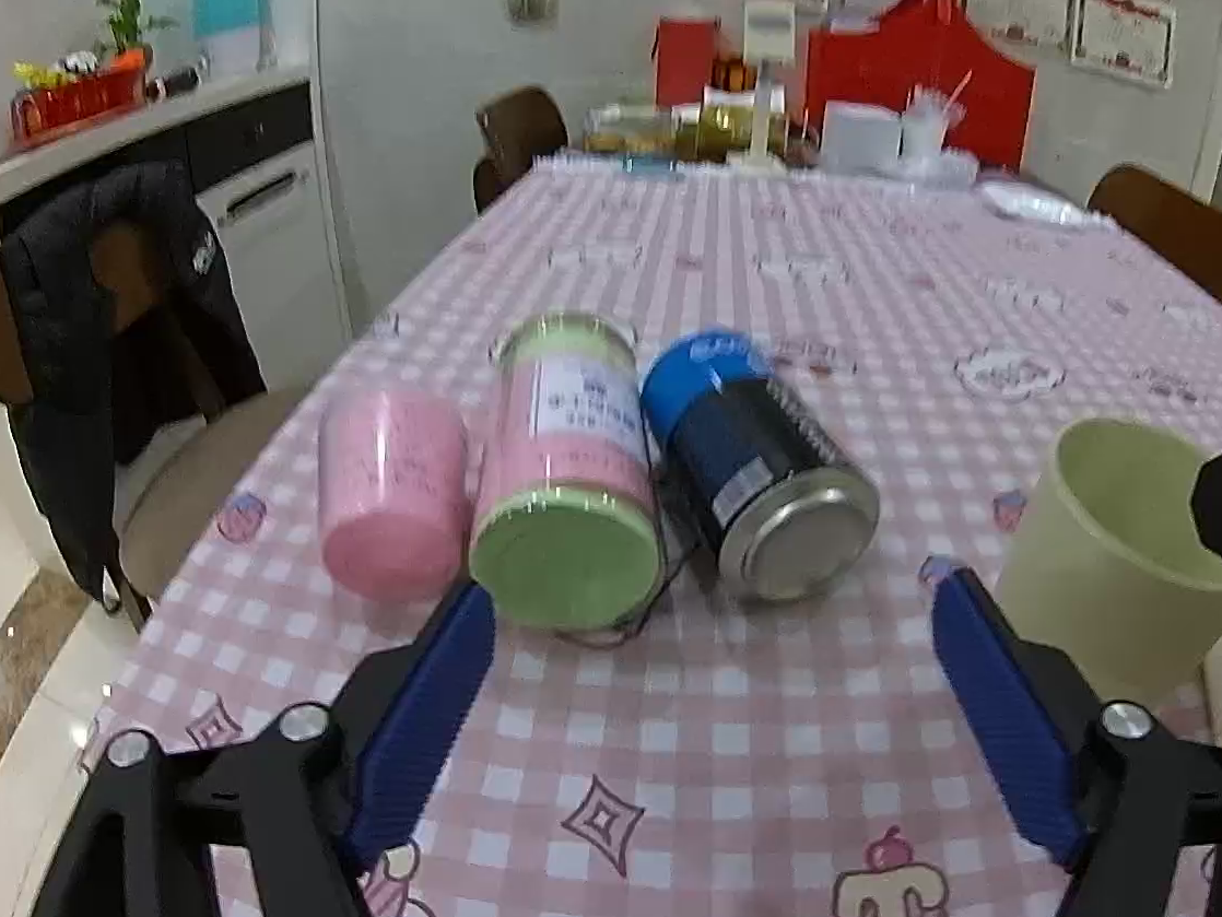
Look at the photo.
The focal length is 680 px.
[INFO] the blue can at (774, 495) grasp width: 2.3 in
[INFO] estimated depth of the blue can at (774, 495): 8.8 in
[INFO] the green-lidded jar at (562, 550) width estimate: 2.3 in
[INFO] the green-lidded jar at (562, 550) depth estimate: 8.5 in
